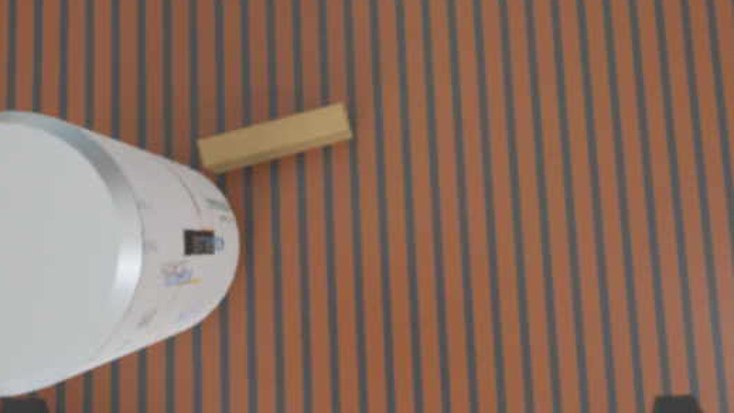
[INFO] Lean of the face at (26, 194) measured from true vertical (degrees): 90
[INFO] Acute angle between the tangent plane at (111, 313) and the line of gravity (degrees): 46
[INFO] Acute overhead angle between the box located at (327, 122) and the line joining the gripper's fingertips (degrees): 15
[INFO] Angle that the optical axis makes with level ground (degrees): 86
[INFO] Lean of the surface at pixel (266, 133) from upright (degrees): 90
